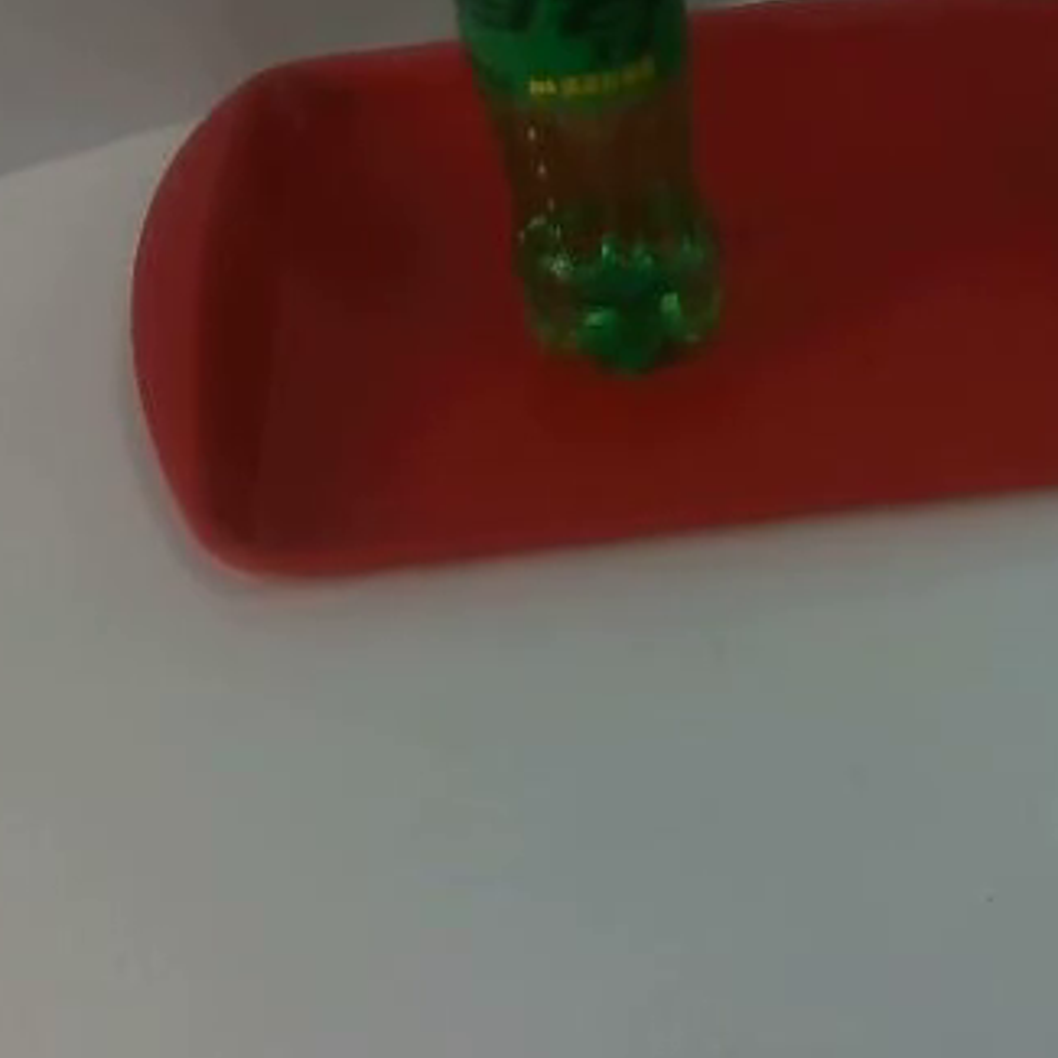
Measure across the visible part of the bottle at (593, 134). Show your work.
Actual size ~ 5.2 cm
Opposite edges: (503, 146), (687, 122)
Size in pixels = sqrt((687 - 503)**2 + (146 - 122)**2) = 186 px
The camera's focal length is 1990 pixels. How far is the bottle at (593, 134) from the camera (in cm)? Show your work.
Depth = focal length * actual size / size in pixels = 1990 * 5.2 / 186 = 55.6 cm
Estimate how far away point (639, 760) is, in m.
0.52
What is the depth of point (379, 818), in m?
0.51
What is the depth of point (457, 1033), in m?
0.47
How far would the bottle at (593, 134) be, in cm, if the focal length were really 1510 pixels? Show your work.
Depth = focal length * actual size / size in pixels = 1510 * 5.2 / 186 = 42.2 cm
